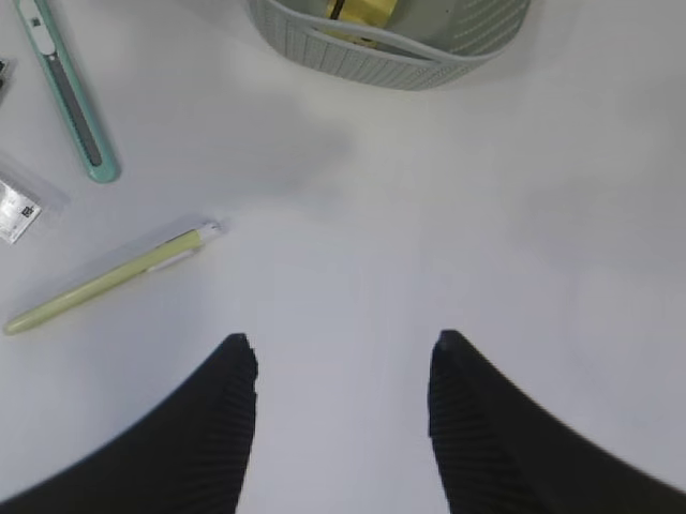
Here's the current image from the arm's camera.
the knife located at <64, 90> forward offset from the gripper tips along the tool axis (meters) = 0.22
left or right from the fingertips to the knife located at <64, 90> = left
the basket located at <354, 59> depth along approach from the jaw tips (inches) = 8
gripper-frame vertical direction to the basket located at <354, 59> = up
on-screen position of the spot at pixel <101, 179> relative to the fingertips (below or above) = above
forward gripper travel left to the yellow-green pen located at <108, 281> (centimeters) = 17
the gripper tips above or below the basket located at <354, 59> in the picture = below
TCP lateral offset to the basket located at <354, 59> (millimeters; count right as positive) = 11
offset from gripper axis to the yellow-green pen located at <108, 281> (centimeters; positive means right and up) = -13, -7
